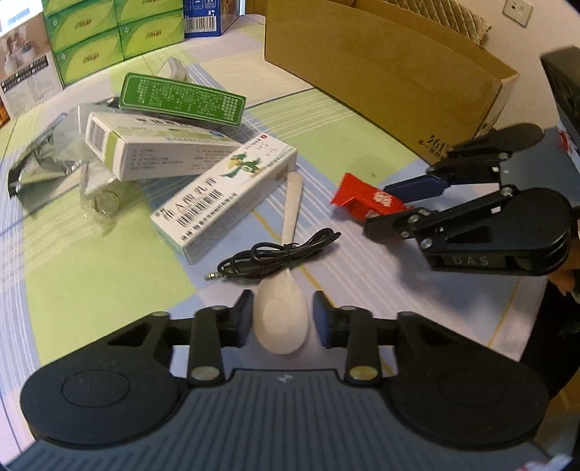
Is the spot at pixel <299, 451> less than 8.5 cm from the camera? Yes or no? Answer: Yes
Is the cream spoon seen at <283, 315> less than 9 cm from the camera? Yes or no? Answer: No
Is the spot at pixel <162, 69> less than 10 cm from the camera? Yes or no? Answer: No
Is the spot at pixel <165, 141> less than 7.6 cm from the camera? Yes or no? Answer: No
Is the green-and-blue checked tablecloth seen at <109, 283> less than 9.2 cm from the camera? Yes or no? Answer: No
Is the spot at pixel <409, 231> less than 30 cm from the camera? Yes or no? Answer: Yes
